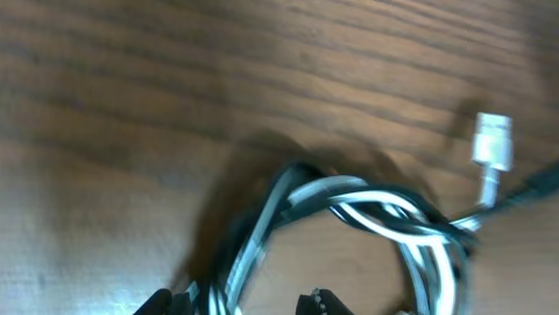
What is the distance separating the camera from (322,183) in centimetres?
15.6

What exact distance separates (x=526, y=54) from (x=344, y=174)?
0.14 meters

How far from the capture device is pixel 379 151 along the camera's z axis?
0.19 m

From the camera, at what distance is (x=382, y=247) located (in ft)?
0.62

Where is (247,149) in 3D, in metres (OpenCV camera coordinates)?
(-0.014, -0.003, 0.159)

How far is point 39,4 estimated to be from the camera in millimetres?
127

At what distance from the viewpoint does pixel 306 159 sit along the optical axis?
169mm

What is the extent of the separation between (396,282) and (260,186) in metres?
0.09

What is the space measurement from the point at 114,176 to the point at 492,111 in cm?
19.9

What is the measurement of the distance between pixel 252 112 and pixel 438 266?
0.11 m

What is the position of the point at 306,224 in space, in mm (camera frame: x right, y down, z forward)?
(12, 30, 171)

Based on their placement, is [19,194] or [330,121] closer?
[19,194]

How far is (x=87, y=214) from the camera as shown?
0.13 meters

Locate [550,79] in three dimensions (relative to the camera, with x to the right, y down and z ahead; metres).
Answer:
(0.159, -0.045, 0.239)

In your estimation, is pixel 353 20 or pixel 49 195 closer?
pixel 49 195

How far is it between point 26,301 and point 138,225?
0.153ft

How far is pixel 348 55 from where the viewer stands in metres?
0.18

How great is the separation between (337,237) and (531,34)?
0.548ft

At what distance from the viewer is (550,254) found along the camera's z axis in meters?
0.24

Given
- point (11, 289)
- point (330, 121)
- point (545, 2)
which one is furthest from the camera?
point (545, 2)

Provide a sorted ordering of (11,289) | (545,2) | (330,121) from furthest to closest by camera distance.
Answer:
(545,2)
(330,121)
(11,289)

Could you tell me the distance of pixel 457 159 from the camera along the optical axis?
8.24 inches

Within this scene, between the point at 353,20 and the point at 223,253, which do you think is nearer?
the point at 223,253
